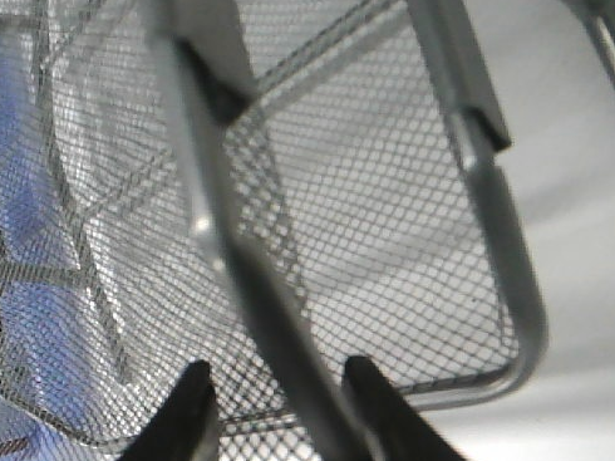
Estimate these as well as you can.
Q1. What is the true 3D distance from pixel (321, 282) to pixel (331, 78)? (in millimeters) A rough figure will do. Leave out the unit.
A1. 74

Q2. Estimate how far from the lens pixel (372, 444) is. (in millimeters) A rough figure will do. Leave out the unit.
A2. 85

Q3. Depth estimate for pixel (321, 282), please. (in millimeters) A rough figure will do. Leave out the unit.
A3. 233

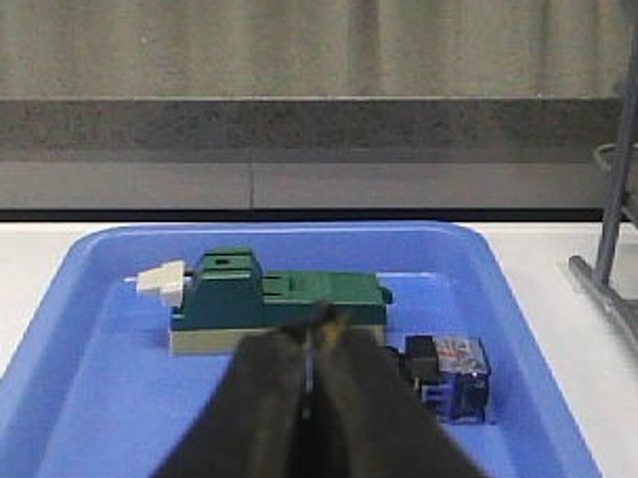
Q4. What is the true 3D distance from pixel (91, 407) to pixel (567, 313)? (in millimeters) A rough figure will do. Leave out the unit.
A4. 286

Q5. Estimate how far from the lens pixel (129, 103) is. (in millimeters) A rough figure will do. Leave out the unit.
A5. 729

Q6. Depth estimate for pixel (567, 313), please. (in millimeters) A rough figure will do. Leave out the unit.
A6. 627

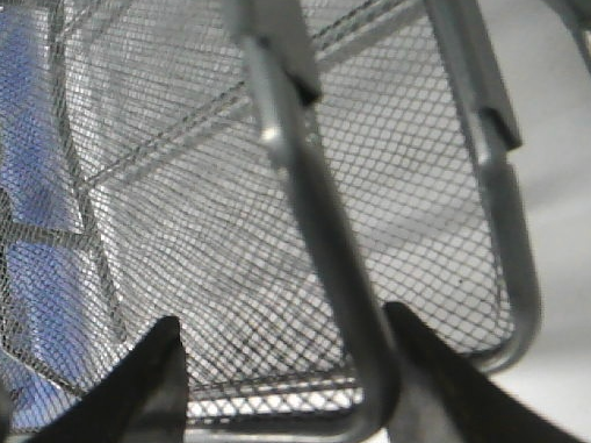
Q7. What is the true 3D distance from pixel (298, 20) to pixel (337, 307)? (in millimeters) A rough figure will do. Leave out the unit.
A7. 37

Q8. Estimate how far from the lens pixel (161, 420) is. (in millimeters) A rough figure will do. Leave out the unit.
A8. 96

Q9. Depth estimate for pixel (481, 437), please. (in millimeters) A rough figure will do. Leave out the unit.
A9. 64

